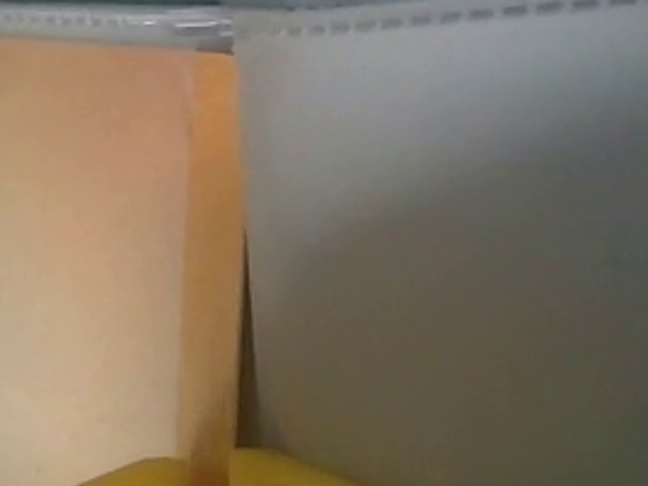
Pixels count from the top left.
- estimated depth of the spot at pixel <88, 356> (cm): 11
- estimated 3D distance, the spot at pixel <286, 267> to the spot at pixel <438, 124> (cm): 2
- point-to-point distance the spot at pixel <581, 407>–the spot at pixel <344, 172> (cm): 3
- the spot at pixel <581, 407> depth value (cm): 8
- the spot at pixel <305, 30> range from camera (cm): 9
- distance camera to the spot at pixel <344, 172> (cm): 9
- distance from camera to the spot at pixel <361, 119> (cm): 8
